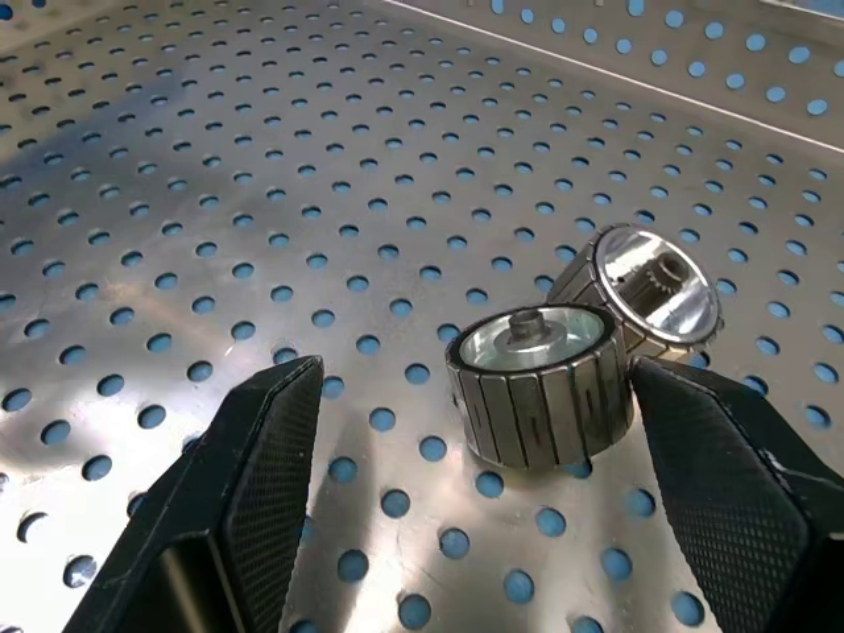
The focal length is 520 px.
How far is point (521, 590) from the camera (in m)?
0.104
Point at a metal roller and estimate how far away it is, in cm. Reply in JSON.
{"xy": [541, 388], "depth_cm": 9.1}
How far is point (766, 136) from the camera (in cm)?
20.3
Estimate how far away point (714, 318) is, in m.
0.114
